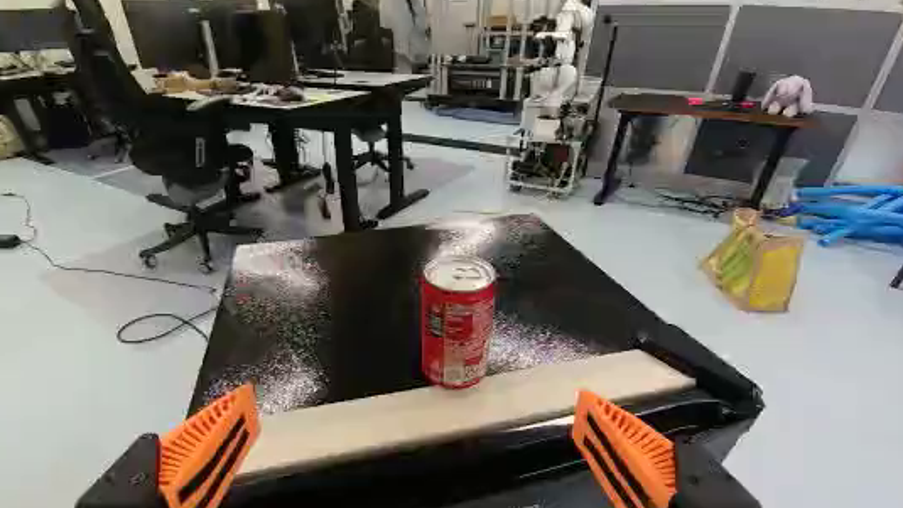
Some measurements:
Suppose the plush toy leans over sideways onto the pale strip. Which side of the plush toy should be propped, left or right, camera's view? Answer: Left.
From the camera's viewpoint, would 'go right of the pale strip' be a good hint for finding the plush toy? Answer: Yes.
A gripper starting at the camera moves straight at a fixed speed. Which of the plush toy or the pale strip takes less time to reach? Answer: The pale strip.
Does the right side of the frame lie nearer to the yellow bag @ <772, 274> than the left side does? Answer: Yes.
